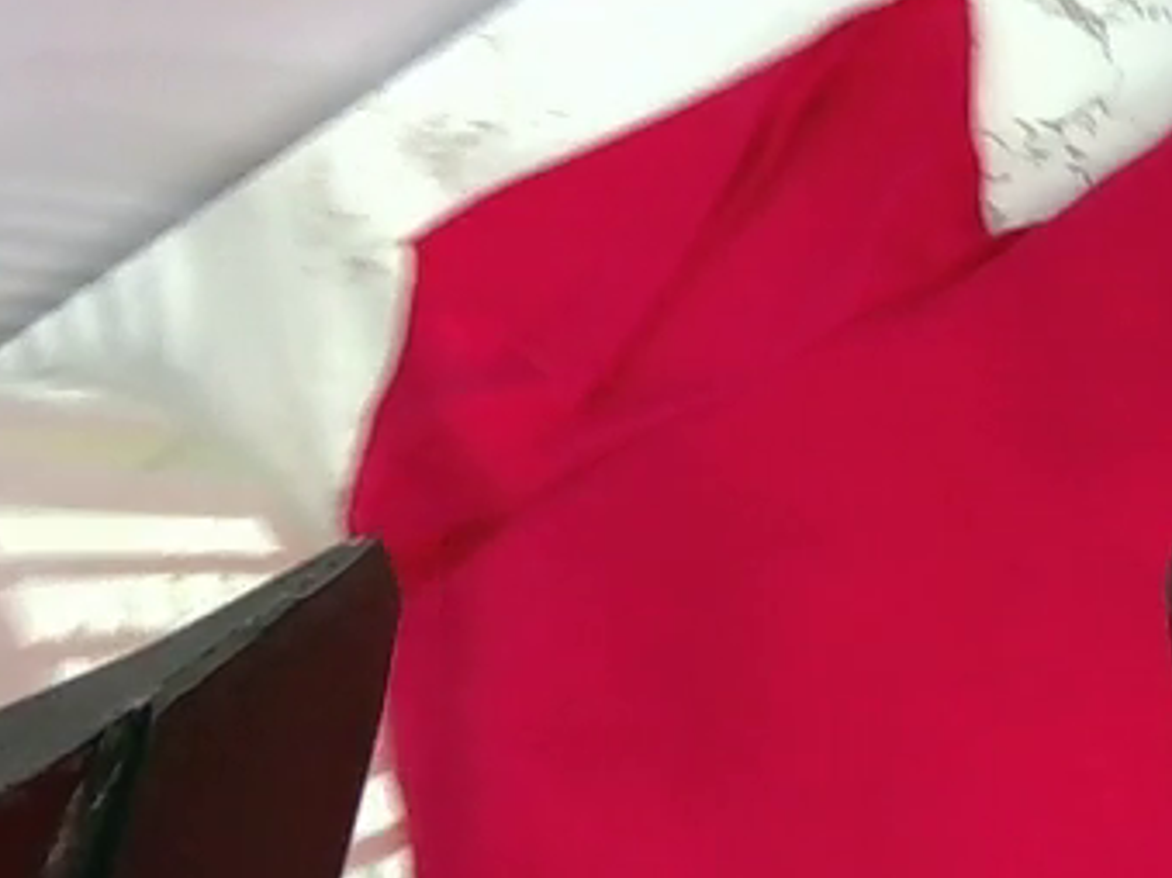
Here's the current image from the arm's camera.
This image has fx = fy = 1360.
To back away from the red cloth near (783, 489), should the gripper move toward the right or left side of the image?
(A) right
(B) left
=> (B) left
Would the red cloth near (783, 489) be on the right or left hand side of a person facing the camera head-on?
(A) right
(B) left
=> (B) left
